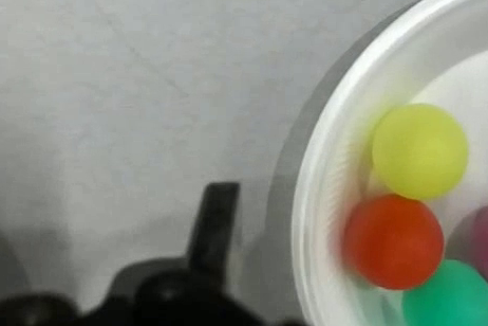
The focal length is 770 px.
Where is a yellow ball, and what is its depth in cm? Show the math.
Position in the image: (417, 150)
Endpoints: (371, 151), (467, 151)
Size in the image = 467 - 371 = 96 px
Actual size ≈ 3.8 cm
Depth = focal length · actual size / size in the image = 770 · 3.8 / 96 = 30.5 cm
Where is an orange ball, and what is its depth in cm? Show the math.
Position in the image: (394, 235)
Endpoints: (343, 242), (443, 242)
Size in the image = 443 - 343 = 100 px
Actual size ≈ 4.1 cm
Depth = focal length · actual size / size in the image = 770 · 4.1 / 100 = 31.6 cm
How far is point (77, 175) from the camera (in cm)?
31.7
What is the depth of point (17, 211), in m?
0.316
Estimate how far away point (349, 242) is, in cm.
32.3
